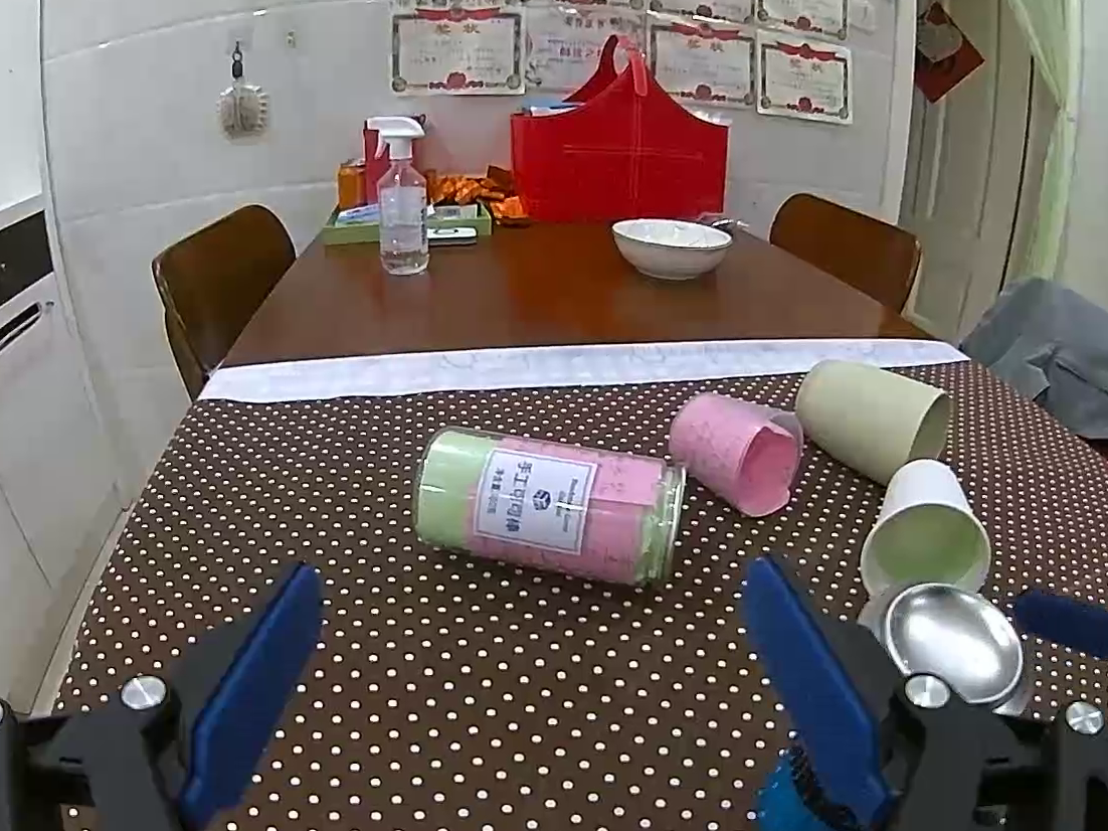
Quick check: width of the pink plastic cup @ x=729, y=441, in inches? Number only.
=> 2.3
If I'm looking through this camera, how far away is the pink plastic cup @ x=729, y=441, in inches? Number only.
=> 14.0
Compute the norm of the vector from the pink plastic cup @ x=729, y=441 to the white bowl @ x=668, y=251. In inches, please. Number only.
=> 18.8
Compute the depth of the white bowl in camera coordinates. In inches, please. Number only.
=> 30.6
